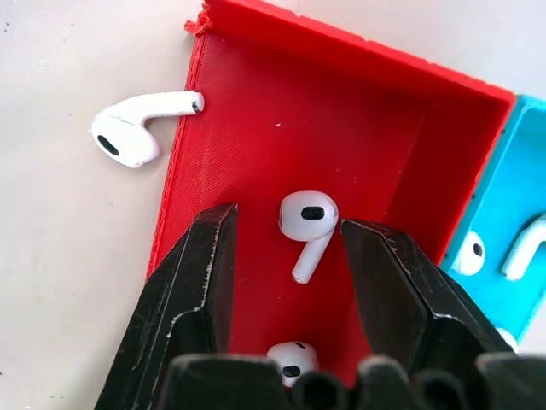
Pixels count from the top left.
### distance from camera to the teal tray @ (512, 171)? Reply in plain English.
I'd estimate 108 millimeters.

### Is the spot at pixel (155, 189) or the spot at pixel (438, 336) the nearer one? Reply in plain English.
the spot at pixel (438, 336)

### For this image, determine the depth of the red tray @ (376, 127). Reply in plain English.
About 102 millimeters from the camera.

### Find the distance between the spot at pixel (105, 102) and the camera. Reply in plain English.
Its depth is about 95 millimeters.

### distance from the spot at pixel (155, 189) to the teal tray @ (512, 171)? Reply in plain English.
I'd say 113 millimeters.

